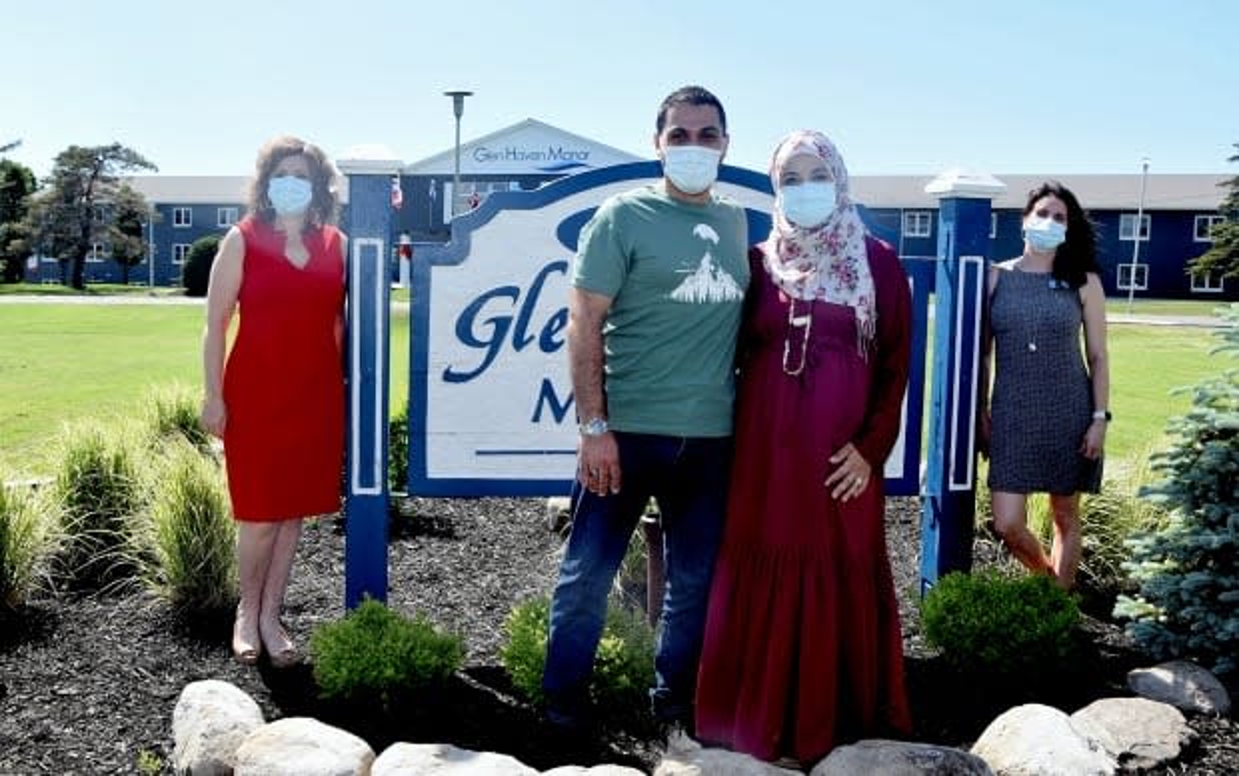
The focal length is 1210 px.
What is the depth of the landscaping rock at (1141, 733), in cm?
382.7
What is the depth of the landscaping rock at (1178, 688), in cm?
423.4
